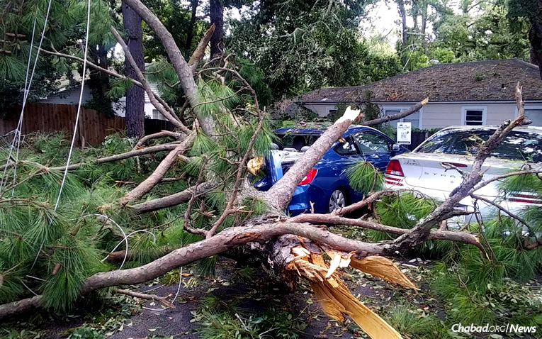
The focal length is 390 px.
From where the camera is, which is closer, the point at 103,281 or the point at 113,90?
the point at 103,281

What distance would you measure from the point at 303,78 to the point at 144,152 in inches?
194

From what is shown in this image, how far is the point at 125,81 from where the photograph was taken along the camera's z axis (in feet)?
18.8

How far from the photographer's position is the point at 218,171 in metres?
3.60

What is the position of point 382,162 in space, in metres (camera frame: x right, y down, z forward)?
(1.88, -0.13, 6.64)

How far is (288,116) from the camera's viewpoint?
10.4 m

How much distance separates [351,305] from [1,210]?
2056 mm

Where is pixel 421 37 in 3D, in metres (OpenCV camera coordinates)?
(11.99, -10.44, 31.39)

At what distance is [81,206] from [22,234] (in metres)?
0.75

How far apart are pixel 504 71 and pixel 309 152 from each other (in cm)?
1398

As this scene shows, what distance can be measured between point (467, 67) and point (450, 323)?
52.6 feet

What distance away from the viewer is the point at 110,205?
131 inches

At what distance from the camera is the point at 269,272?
2.97 m

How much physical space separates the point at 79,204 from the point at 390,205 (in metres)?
2.65

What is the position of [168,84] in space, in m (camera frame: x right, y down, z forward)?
(-1.54, -1.28, 5.98)

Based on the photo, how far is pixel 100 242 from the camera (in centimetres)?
319

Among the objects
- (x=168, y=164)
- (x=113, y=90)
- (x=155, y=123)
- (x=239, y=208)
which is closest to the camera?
(x=239, y=208)

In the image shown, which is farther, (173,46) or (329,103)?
(329,103)

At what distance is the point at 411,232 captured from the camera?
229 centimetres

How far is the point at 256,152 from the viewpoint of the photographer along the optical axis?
363cm

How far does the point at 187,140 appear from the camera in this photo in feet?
15.1

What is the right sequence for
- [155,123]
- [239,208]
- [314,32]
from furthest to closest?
[155,123], [314,32], [239,208]

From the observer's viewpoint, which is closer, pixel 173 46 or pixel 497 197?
pixel 497 197
